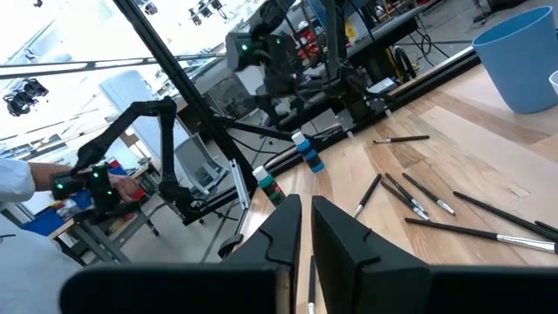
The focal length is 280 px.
what depth is pixel <338, 133> at
Give it in mm.
763 mm
Could you figure out which of pixel <453, 135> and pixel <241, 160> is farther away?
Pixel <241, 160>
I'd like the distance from the camera to pixel <180, 32>. Give it in mm.
4796 mm
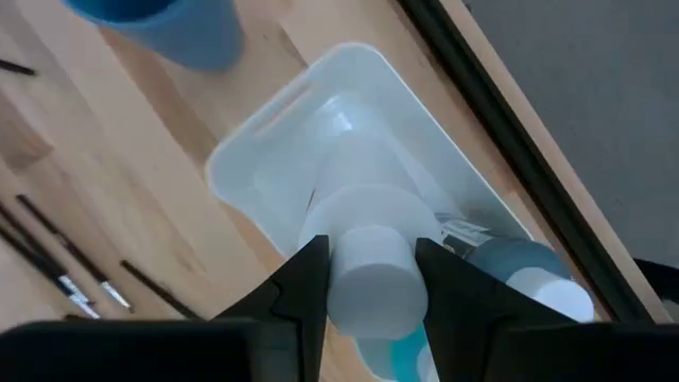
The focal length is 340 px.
what depth is pixel <398, 144> at
Give it in mm.
299 mm
Could you figure out which of pixel <395, 49> and pixel <596, 97> is farther away?
Pixel <596, 97>
I'd like the distance from the camera to pixel <342, 208>. Give it in mm.
111 mm
